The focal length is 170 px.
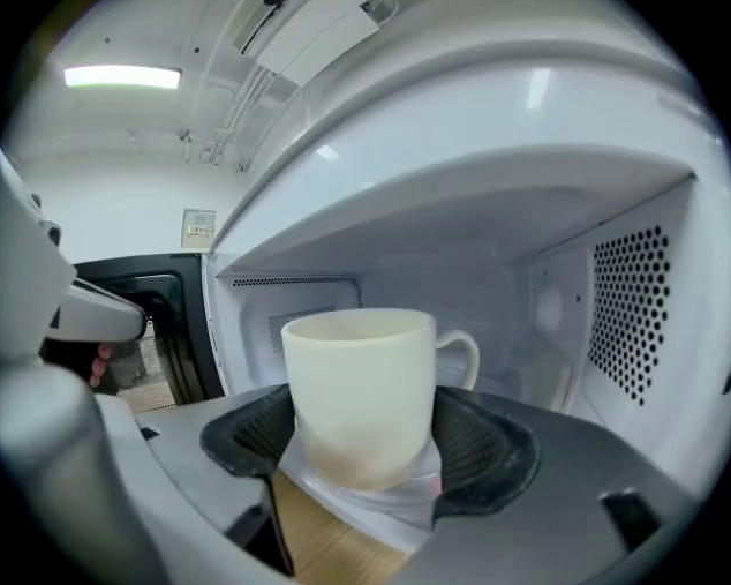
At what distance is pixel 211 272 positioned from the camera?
0.469 ft

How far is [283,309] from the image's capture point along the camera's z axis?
0.232 metres

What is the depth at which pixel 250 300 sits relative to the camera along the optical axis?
18.4 cm

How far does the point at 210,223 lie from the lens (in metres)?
1.763

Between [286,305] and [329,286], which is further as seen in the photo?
[329,286]

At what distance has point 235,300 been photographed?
6.47 inches

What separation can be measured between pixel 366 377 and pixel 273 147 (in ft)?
8.223

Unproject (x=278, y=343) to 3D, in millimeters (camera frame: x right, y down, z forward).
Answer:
(-123, 72, 226)

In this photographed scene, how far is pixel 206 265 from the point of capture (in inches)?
5.54

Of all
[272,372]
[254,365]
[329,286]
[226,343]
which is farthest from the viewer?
[329,286]

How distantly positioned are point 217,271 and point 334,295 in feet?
0.655

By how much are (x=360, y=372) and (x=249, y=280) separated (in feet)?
0.618

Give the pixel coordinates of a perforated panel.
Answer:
(637, 308)

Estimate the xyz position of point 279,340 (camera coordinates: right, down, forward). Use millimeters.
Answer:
(-122, 69, 228)

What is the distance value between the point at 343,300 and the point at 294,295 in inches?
4.31

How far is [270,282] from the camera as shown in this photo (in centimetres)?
20.9

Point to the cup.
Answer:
(363,385)

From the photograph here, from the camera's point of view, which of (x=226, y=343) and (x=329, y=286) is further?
(x=329, y=286)

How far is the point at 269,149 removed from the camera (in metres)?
1.611
